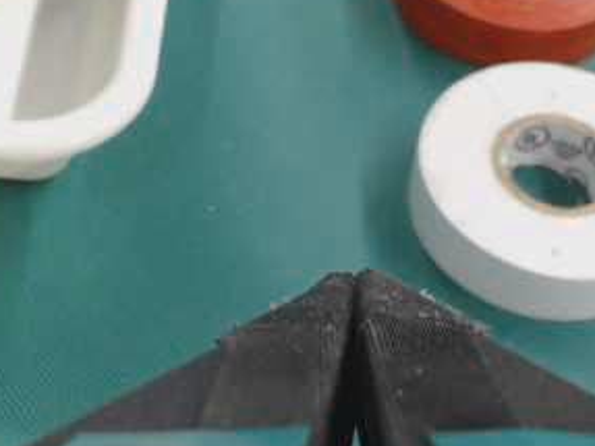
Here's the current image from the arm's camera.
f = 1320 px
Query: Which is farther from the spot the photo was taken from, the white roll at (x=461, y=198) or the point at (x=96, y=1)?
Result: the point at (x=96, y=1)
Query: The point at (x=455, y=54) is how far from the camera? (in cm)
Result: 31.5 cm
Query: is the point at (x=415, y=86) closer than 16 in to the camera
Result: yes
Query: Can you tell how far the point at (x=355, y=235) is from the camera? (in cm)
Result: 28.1 cm
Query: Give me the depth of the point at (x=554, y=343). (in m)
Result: 0.269 m
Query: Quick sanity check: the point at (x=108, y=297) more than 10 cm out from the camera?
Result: yes
